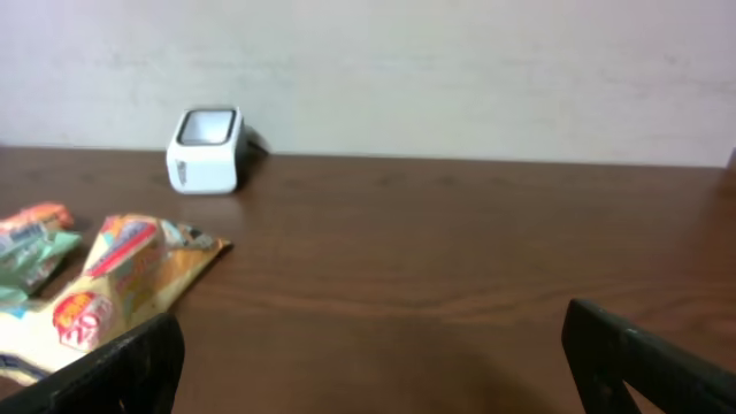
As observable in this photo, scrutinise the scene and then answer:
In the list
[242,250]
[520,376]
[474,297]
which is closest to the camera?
[520,376]

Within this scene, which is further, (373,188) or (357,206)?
(373,188)

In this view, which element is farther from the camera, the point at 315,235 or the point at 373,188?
the point at 373,188

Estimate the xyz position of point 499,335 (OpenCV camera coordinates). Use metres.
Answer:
(0.110, 0.105, 0.302)

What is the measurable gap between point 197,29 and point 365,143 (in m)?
0.293

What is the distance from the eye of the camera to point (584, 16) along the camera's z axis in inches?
19.59

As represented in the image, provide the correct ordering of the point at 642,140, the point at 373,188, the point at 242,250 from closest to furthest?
the point at 242,250 < the point at 373,188 < the point at 642,140

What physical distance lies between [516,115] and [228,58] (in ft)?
1.448

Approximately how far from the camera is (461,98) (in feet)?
1.834

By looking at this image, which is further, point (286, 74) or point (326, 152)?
point (326, 152)

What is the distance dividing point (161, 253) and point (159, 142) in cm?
37.0

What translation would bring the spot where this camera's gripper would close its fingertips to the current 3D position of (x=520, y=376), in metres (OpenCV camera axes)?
(0.113, 0.089, 0.174)

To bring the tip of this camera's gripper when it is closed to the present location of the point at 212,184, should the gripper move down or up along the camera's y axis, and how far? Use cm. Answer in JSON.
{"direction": "up", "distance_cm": 6.2}

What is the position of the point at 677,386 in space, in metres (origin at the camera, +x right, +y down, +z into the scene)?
(0.052, 0.030, 0.061)

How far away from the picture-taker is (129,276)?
0.913 feet

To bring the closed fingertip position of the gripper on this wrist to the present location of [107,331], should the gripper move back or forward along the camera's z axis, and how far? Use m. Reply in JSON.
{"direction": "forward", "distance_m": 0.140}

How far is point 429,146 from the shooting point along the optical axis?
0.599 m

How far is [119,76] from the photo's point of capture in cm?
57.0

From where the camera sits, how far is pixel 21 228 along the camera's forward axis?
0.372 m

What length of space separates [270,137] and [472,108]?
0.320m

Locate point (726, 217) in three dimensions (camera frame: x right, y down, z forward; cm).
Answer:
(45.0, 1.5, 46.1)

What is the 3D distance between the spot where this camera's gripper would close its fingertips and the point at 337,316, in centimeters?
23.2

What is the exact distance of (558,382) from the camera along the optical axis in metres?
0.266

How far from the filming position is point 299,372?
0.271 meters

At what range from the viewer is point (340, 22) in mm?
516

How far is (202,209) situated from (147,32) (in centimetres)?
28.9

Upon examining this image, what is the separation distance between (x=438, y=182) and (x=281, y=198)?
0.222 m
